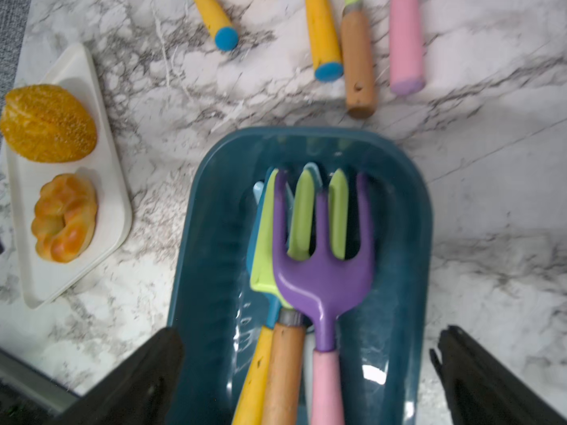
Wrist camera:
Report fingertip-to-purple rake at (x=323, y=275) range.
9.0 cm
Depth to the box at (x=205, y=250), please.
21.4 cm
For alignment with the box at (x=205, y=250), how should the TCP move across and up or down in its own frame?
left 8.4 cm, down 4.6 cm
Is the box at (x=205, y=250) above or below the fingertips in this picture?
above
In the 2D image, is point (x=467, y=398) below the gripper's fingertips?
yes
